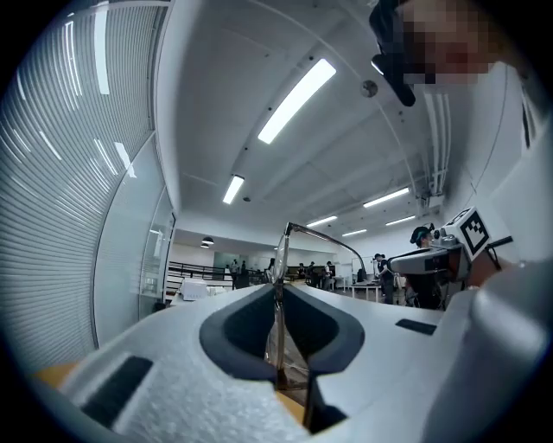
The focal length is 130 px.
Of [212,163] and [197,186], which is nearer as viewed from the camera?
[212,163]

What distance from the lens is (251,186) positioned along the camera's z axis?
4.081 metres

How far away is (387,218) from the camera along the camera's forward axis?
194.88 inches

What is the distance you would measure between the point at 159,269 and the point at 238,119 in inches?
137.45

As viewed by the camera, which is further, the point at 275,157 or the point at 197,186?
the point at 197,186

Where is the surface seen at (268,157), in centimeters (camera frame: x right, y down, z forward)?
(-19.8, -154.6, 296.7)

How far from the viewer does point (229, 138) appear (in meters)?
2.355

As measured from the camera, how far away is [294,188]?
13.384ft

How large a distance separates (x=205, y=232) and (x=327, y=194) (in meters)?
4.251

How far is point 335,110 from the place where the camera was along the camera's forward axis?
1.808m

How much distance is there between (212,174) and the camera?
331.6 cm

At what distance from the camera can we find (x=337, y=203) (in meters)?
4.785

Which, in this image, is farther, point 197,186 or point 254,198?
point 254,198

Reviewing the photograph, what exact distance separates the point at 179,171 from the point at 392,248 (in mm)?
7772

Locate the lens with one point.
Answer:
[279,259]

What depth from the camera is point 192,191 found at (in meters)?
3.821

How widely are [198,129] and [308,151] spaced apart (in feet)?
7.946

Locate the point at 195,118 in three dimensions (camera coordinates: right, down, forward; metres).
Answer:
(-1.460, -1.847, 1.778)
